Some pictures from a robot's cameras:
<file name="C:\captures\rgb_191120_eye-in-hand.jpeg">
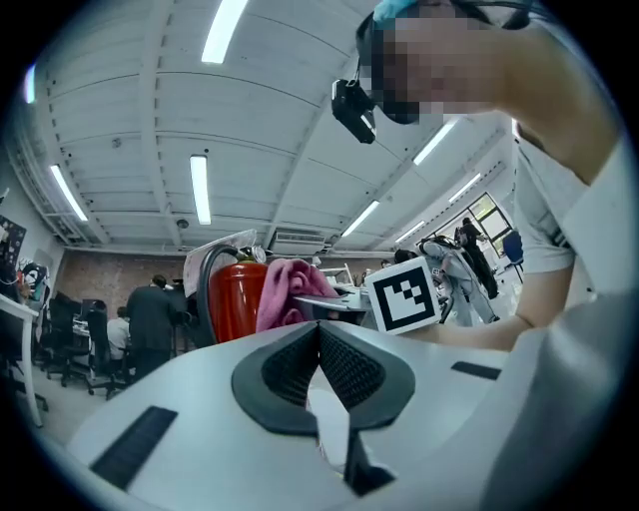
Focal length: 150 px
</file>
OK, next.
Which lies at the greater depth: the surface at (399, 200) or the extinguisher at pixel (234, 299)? It's the surface at (399, 200).
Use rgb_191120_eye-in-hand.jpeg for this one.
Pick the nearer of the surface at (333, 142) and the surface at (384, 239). The surface at (333, 142) is nearer.
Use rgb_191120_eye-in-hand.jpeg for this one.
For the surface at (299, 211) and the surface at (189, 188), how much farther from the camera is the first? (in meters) The gap is 1.33 m.
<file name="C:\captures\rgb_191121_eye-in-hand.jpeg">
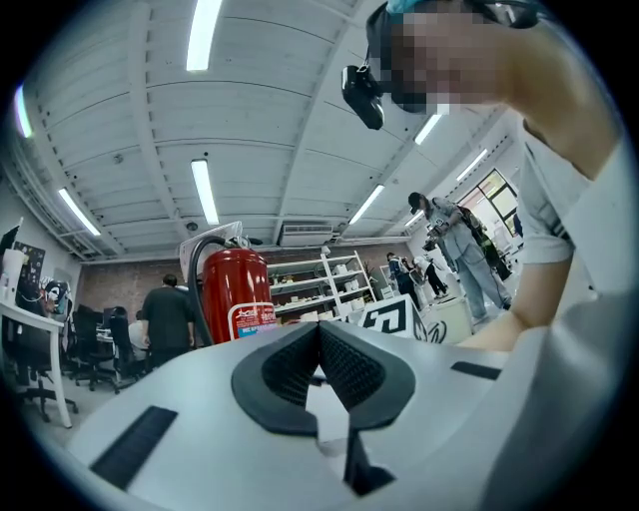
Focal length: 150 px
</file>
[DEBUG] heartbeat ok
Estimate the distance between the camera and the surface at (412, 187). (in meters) Estimated at 3.62 m.
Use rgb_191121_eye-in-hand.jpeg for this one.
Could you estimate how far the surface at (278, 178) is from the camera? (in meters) About 2.47 m from the camera.
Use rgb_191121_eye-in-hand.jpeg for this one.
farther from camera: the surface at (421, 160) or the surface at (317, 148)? That would be the surface at (421, 160).
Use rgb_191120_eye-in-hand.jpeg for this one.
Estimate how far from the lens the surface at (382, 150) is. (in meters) That's 2.26 m.
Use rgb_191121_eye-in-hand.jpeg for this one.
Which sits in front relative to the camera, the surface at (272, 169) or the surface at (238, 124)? The surface at (238, 124).
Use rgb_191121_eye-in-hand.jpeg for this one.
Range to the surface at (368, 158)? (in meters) 2.55 m or so.
